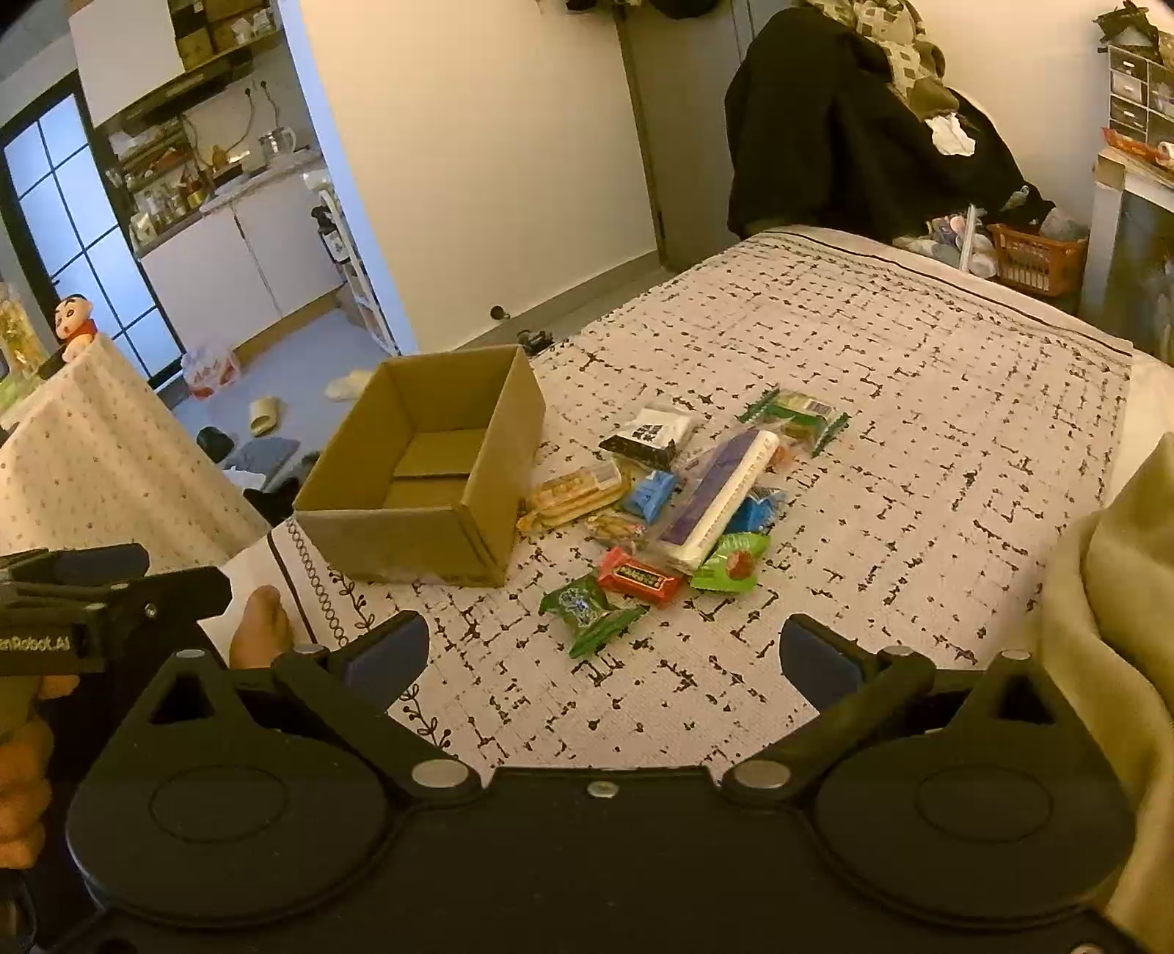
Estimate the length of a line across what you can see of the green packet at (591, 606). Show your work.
Real size ~ 4.5 cm
Edges: (573, 581), (612, 636)
Size in pixels = sqrt((612 - 573)**2 + (636 - 581)**2) = 67 px
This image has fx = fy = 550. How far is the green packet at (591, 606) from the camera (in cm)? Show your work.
Depth = focal length * real size / size in pixels = 550 * 4.5 / 67 = 36.9 cm
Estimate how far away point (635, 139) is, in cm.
154.1
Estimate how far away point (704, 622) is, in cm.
34.0
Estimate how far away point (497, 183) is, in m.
1.365
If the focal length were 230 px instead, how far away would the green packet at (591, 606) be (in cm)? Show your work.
Depth = focal length * real size / size in pixels = 230 * 4.5 / 67 = 15.4 cm
